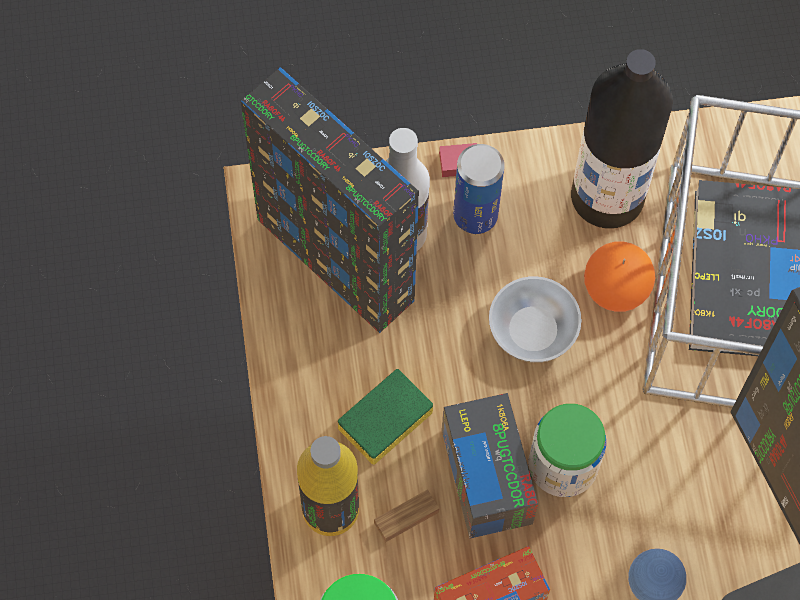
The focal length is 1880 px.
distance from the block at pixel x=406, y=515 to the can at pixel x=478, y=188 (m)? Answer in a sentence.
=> Measured in 3D, the distance from the block at pixel x=406, y=515 to the can at pixel x=478, y=188 is 0.37 m.
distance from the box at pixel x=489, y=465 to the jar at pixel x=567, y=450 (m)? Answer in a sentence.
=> Measured in 3D, the distance from the box at pixel x=489, y=465 to the jar at pixel x=567, y=450 is 0.09 m.
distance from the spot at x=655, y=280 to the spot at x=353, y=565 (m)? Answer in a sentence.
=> Measured in 3D, the distance from the spot at x=655, y=280 to the spot at x=353, y=565 is 0.49 m.
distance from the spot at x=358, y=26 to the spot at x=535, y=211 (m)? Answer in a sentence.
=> Measured in 3D, the distance from the spot at x=358, y=26 to the spot at x=535, y=211 is 1.05 m.
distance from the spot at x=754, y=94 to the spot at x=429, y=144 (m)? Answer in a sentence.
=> Measured in 3D, the distance from the spot at x=754, y=94 to the spot at x=429, y=144 is 1.05 m.
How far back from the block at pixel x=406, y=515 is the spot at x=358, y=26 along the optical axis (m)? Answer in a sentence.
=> The offset in depth of the spot at x=358, y=26 relative to the block at pixel x=406, y=515 is 1.12 m.
